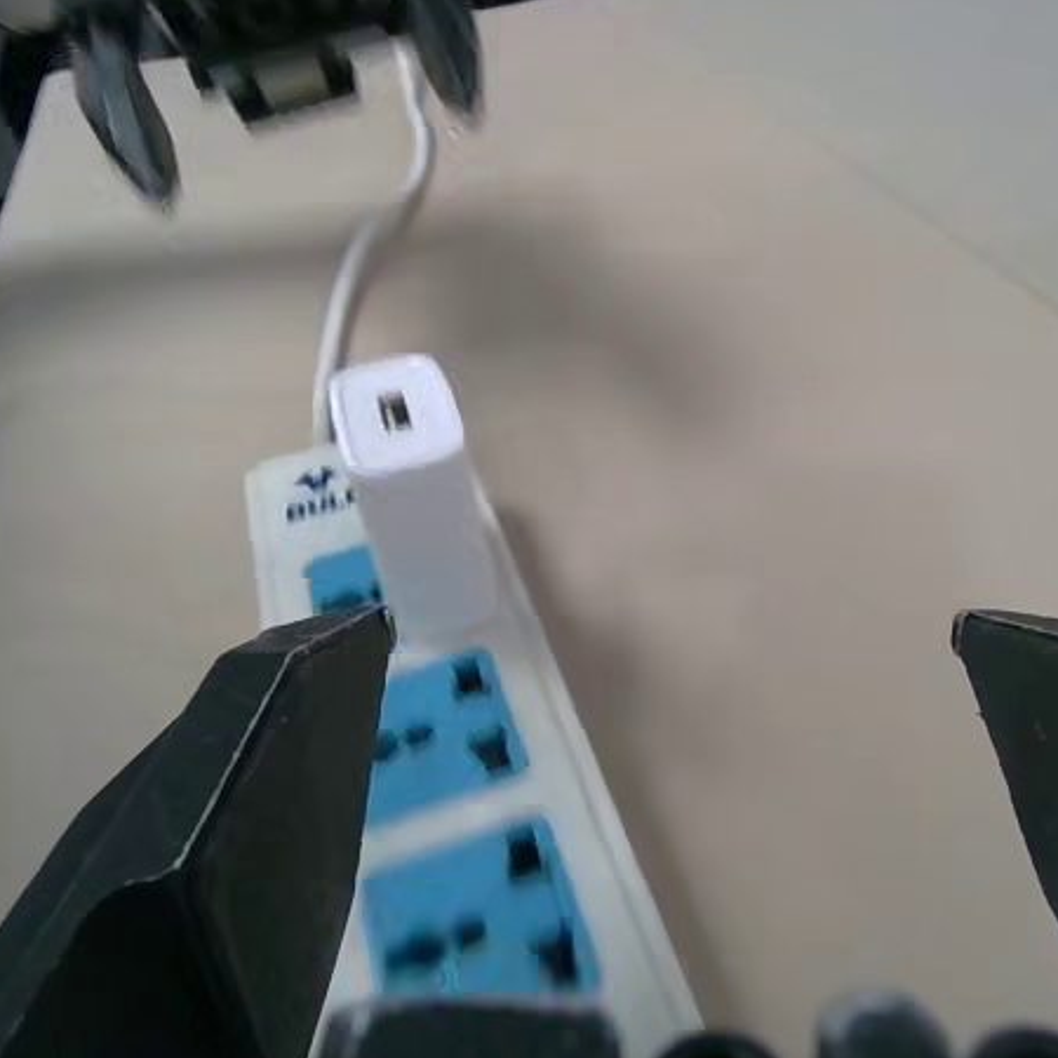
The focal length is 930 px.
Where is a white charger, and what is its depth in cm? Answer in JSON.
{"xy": [396, 422], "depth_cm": 18.6}
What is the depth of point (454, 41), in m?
0.237
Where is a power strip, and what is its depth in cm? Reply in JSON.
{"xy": [506, 887], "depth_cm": 17.0}
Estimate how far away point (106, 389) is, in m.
0.353
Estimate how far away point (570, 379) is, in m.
0.331
